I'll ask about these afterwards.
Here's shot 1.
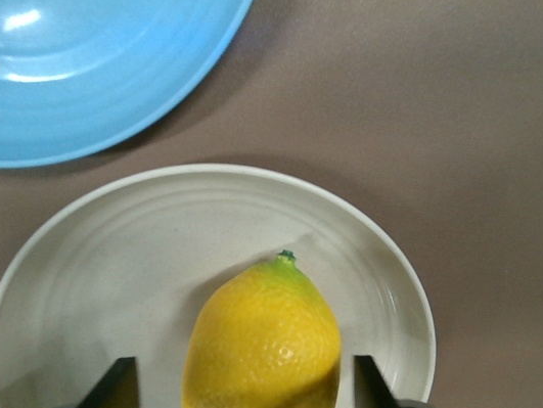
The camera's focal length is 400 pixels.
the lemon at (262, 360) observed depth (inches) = 5.3
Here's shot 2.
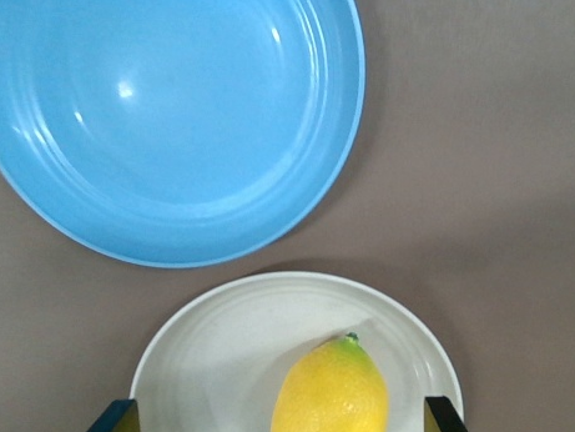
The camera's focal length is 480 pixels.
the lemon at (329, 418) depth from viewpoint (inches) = 9.5
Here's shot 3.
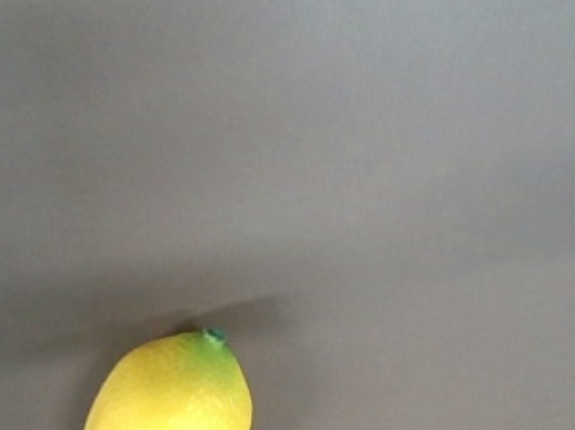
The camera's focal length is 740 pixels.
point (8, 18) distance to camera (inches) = 10.4
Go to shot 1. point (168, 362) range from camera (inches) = 7.5
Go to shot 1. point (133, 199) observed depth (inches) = 6.3
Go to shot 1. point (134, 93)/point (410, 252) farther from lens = point (410, 252)
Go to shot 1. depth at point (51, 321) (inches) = 6.9
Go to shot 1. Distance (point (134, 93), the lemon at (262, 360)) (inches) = 4.2
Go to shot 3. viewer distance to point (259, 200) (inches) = 11.5
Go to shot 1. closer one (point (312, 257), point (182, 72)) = point (182, 72)
